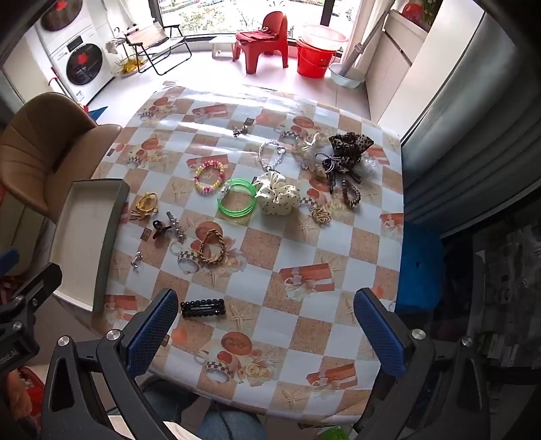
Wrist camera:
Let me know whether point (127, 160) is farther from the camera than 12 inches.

yes

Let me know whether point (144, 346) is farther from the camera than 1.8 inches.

yes

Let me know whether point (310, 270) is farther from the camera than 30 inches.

no

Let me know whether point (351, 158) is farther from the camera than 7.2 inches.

yes

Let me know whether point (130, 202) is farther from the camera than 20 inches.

no

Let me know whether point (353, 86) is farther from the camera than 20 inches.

yes

